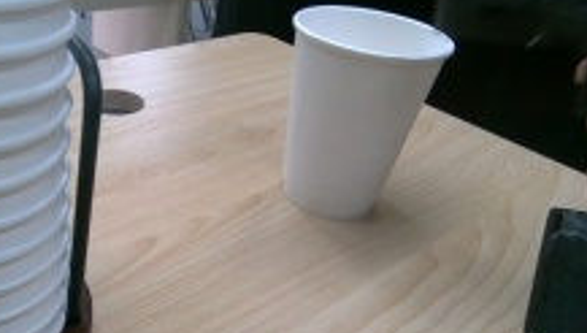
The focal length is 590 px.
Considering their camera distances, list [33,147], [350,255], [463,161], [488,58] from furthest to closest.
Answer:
[488,58] > [463,161] > [350,255] > [33,147]

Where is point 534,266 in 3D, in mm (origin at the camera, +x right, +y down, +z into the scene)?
(139, 60, 370)

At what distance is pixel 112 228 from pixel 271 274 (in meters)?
0.09

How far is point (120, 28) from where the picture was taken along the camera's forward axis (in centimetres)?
225.9

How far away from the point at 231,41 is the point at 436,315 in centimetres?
41.7

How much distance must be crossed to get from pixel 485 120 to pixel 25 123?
1.25m

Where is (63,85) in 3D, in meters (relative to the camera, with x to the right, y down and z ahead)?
(-0.074, -0.026, 0.182)

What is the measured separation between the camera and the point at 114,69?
1.728 ft

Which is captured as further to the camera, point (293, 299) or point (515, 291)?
point (515, 291)

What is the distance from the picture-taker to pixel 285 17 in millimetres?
1627

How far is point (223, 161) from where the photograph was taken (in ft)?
1.35

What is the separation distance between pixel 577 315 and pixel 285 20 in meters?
1.60

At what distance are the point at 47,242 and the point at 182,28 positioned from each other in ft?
6.25

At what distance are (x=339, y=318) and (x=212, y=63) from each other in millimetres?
345

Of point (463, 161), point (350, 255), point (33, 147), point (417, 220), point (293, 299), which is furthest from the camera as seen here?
point (463, 161)

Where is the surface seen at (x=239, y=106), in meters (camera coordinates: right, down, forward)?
(-0.047, -0.049, 0.497)

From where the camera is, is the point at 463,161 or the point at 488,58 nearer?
the point at 463,161

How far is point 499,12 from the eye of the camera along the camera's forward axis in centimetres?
25.3

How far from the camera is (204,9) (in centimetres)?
204.1

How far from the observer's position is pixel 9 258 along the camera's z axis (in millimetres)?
184

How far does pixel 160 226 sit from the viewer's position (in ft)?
1.09

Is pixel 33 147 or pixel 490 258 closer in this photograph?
pixel 33 147

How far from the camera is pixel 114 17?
2266mm
